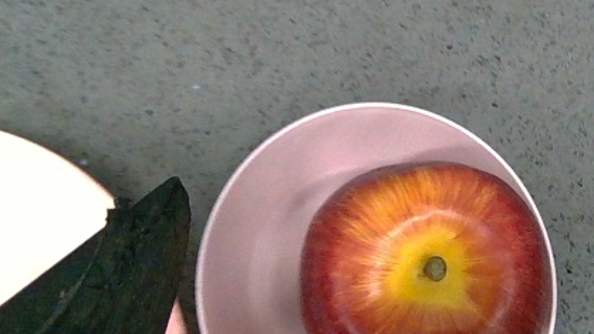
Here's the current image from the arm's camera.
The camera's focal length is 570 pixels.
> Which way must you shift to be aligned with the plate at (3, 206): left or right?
Measured against the claw, the plate at (3, 206) lies left.
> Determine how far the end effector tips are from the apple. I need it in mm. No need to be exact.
The Euclidean distance from the gripper fingertips to the apple is 85 mm.
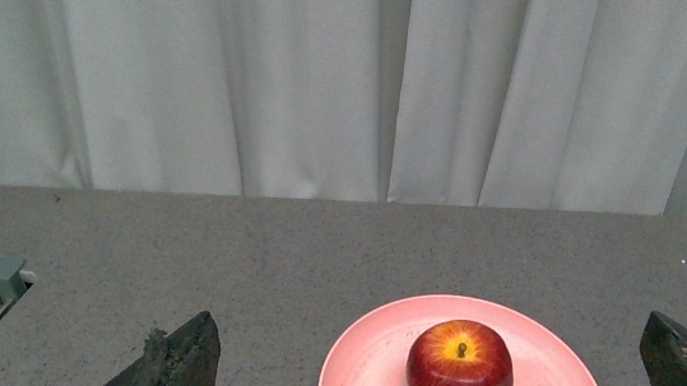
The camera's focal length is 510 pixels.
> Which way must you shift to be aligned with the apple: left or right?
Measured against the claw, the apple lies right.
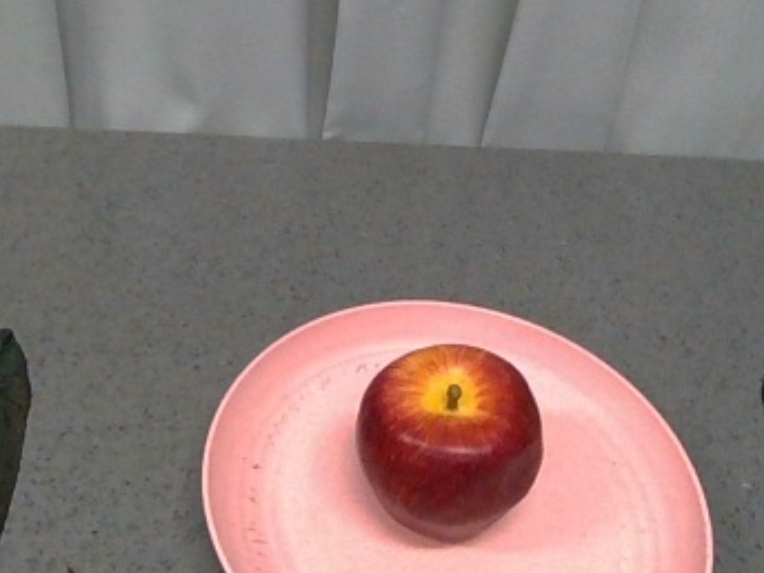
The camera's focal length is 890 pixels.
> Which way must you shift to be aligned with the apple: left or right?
Measured against the claw, the apple lies right.
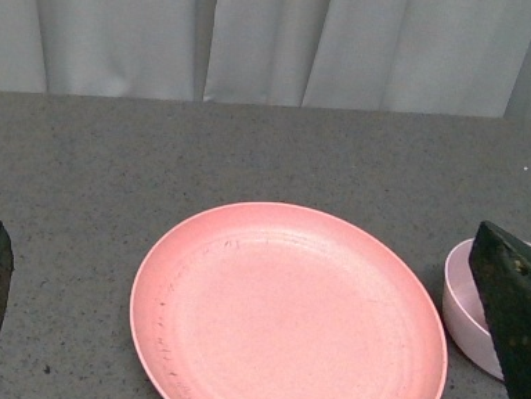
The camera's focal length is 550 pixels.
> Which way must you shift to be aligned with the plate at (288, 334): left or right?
Measured against the claw, the plate lies right.
